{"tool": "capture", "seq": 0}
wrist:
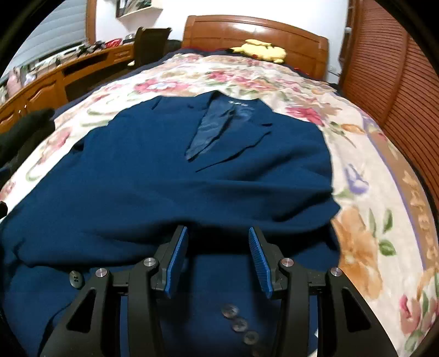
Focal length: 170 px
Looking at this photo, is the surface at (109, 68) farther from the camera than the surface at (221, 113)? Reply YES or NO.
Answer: YES
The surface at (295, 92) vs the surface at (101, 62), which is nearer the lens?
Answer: the surface at (295, 92)
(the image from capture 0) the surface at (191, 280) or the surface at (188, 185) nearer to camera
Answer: the surface at (191, 280)
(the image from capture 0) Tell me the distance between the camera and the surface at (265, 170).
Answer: 19.4 centimetres
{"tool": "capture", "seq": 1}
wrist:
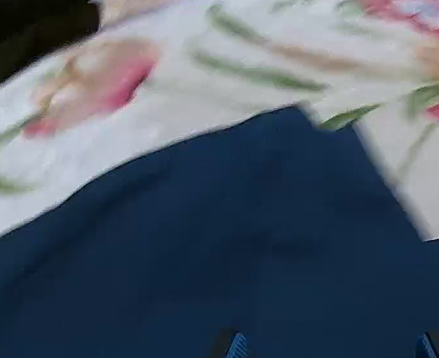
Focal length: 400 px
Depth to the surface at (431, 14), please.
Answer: 47.6 centimetres
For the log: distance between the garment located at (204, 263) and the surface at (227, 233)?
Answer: 2.0 centimetres
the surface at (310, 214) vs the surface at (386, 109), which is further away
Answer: the surface at (386, 109)
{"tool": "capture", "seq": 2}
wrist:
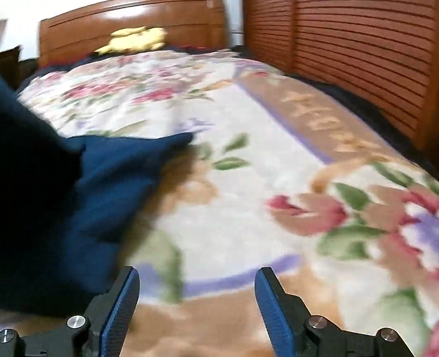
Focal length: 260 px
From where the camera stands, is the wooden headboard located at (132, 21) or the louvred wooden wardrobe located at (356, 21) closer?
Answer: the louvred wooden wardrobe
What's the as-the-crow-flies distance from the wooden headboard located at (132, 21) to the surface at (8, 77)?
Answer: 90.0 centimetres
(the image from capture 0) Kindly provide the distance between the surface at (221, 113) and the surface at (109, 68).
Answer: 159.5 centimetres
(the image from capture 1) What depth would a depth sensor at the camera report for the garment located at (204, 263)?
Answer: 19.3 centimetres
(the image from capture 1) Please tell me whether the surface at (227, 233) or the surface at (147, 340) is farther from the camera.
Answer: the surface at (227, 233)
